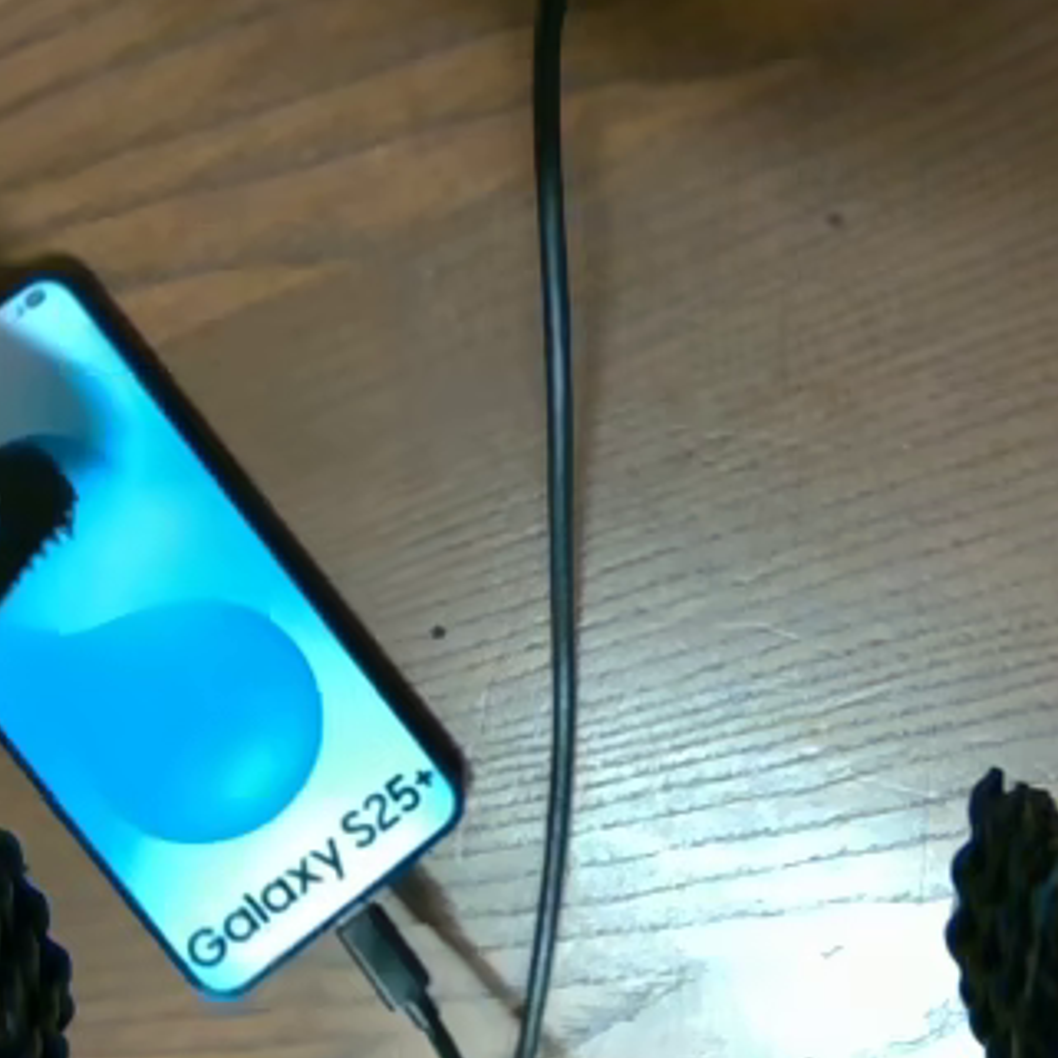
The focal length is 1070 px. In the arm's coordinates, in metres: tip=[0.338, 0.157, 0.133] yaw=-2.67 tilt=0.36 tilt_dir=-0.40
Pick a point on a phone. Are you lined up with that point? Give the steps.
Phone: at (222, 733)
Where the gripper would land: (630, 604)
Error right in the picture ≈ -0.094 m
Error up in the picture ≈ -0.035 m
Picture right, in the arm's axes = (cos(yaw), sin(yaw)) = (cos(-2.67), sin(-2.67)) = (-0.891, -0.454)
Picture up, in the arm's axes = (-sin(yaw), cos(yaw)) = (0.454, -0.891)
Move = error right × picture right + error up × picture up = -0.094 × (-0.891, -0.454) + (-0.035) × (0.454, -0.891) = (0.068, 0.074) m
New position = tip + move = (0.338, 0.157) + (0.068, 0.074) = (0.406, 0.231) m
Distance to move = √(0.068² + 0.074²) = 0.100 m
Lined up (within 0.02 m)? 0.100 ≥ 0.02, so no
